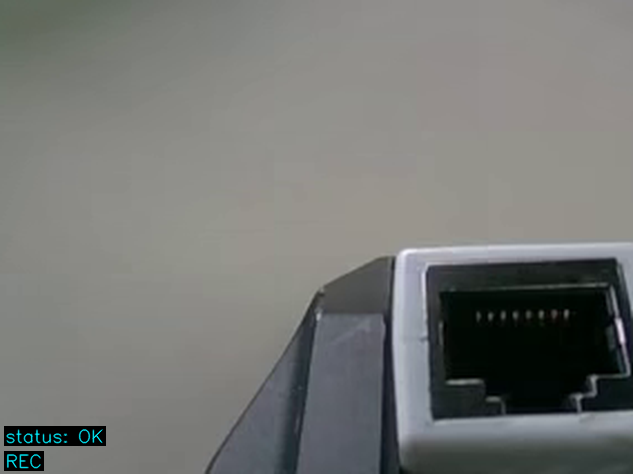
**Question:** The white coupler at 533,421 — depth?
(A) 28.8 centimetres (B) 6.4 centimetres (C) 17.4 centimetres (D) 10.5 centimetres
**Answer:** B

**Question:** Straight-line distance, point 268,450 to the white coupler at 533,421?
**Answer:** 2.0 centimetres

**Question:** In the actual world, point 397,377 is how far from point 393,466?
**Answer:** 0.7 centimetres

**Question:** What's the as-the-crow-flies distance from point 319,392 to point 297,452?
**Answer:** 0.6 centimetres

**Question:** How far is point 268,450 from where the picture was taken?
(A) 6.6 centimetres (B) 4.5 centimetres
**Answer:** A

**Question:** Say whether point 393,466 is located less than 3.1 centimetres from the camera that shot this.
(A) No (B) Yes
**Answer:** A

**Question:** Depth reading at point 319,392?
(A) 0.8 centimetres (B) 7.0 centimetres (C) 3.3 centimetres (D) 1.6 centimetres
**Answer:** B

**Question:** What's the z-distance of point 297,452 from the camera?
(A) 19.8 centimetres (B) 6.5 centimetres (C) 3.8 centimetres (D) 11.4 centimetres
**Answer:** B

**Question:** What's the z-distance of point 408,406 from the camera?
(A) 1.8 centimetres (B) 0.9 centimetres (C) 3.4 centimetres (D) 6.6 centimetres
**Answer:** D

